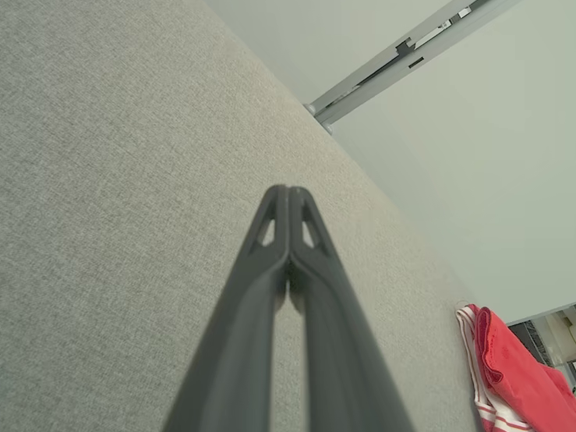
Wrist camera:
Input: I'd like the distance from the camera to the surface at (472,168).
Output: 98.9 cm
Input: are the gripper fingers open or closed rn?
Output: closed at the tips
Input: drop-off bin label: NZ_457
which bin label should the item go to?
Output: It should go to the bin labelled NZ_457.
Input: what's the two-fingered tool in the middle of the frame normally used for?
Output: gripping and picking up objects
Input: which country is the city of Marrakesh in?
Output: Morocco
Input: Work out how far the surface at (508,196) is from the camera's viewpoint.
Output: 103.4 cm
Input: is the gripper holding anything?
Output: No, the gripper isn't holding anything.
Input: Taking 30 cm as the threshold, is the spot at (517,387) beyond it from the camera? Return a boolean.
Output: true
